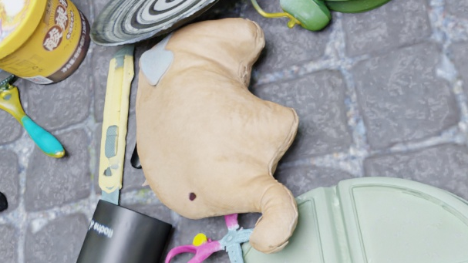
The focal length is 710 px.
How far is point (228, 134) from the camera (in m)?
0.538
